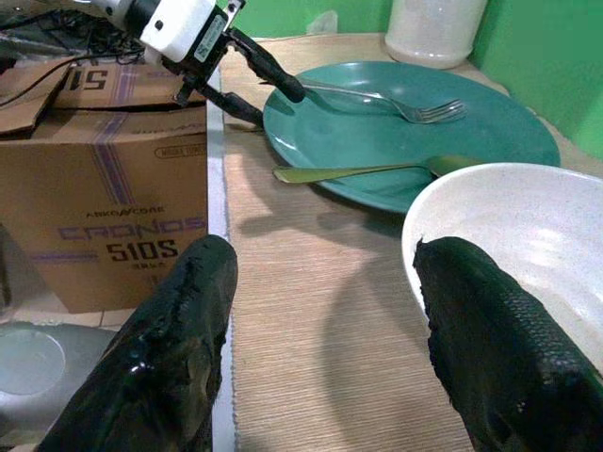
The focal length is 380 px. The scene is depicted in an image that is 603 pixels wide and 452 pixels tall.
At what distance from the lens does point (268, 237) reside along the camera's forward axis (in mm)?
264

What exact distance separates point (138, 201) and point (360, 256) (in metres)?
0.61

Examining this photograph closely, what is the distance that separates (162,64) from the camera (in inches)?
11.51

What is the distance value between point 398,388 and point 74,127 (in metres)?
0.74

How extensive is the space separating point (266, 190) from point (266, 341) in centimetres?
13.1

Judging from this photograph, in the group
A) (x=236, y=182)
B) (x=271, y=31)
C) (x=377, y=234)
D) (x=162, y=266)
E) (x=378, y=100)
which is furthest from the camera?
(x=162, y=266)

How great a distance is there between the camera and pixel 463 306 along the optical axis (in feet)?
0.25

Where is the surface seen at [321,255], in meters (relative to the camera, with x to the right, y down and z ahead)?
(0.013, 0.021, 0.252)

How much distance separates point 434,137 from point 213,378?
1.046ft

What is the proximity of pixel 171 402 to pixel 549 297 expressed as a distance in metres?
0.23

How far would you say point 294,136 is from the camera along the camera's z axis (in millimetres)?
333

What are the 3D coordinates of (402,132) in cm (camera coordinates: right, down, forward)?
(9.3, -8.5, 35.2)

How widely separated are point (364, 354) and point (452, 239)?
5.13 inches

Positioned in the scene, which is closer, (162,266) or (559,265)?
(559,265)

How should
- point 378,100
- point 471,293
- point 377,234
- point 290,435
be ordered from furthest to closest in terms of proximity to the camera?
point 378,100 > point 377,234 > point 290,435 > point 471,293

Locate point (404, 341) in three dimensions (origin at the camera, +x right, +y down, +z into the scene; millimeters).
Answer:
(56, 65, 207)

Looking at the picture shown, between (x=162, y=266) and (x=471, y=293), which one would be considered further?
(x=162, y=266)

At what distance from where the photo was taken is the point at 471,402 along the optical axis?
7.2 cm

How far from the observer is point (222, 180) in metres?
0.32

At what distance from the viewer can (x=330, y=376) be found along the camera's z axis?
0.19m

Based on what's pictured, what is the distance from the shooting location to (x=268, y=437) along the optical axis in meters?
0.17

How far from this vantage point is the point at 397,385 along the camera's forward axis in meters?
0.19

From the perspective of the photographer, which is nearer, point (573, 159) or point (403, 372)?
point (403, 372)
